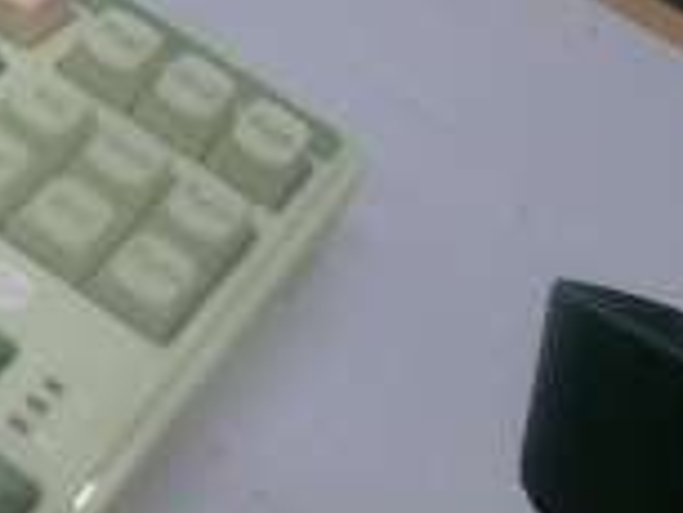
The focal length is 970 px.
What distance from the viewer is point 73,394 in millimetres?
158

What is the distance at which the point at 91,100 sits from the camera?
204 millimetres

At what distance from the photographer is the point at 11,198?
0.573ft

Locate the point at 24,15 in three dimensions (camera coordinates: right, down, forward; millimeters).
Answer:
(-68, -53, 204)

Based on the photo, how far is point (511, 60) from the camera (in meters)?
0.368

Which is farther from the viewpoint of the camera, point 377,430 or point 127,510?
point 377,430

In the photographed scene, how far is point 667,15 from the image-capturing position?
507mm

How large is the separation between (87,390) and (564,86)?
10.07 inches

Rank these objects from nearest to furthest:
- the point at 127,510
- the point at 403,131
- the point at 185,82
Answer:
1. the point at 127,510
2. the point at 185,82
3. the point at 403,131

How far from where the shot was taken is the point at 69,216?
175mm

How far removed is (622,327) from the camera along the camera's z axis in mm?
94

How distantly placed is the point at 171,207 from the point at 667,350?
0.113m

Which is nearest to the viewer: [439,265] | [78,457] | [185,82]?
[78,457]

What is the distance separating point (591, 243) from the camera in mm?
312

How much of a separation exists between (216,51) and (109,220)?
7.1cm

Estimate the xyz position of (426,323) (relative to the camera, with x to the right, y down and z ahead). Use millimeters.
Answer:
(20, 17, 252)

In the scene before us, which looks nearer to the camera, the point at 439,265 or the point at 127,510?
the point at 127,510

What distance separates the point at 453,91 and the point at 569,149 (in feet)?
0.138

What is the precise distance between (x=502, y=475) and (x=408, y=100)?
13.5 cm

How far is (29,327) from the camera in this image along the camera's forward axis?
16.3cm

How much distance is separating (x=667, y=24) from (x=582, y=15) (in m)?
0.100

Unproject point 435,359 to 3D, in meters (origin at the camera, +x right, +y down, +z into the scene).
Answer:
(0.021, 0.025, 0.245)
